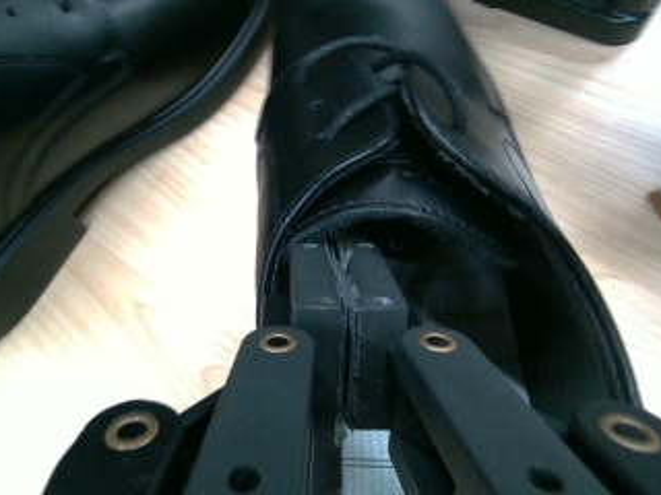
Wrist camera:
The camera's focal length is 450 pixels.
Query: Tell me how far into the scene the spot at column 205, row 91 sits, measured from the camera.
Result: Maybe 22.3 centimeters.
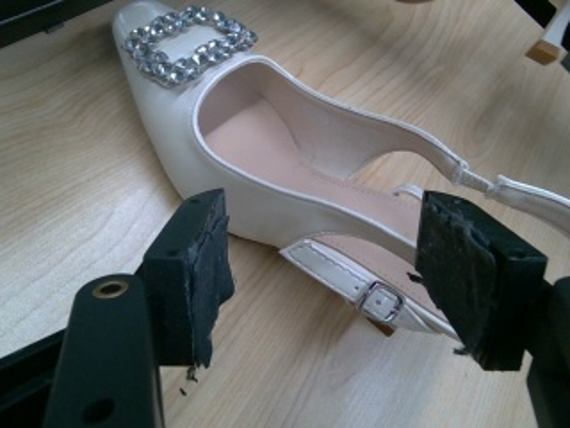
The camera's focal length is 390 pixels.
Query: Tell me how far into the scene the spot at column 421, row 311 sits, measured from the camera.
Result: Maybe 12.7 centimeters.
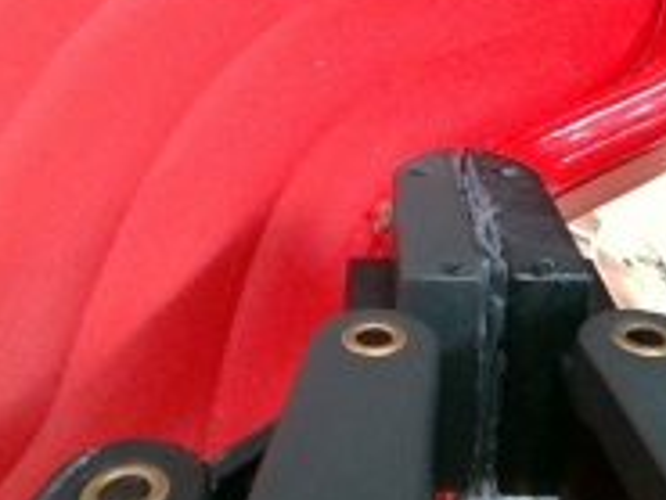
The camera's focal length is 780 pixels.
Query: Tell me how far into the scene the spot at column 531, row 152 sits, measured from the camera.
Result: Maybe 13.2 centimeters.
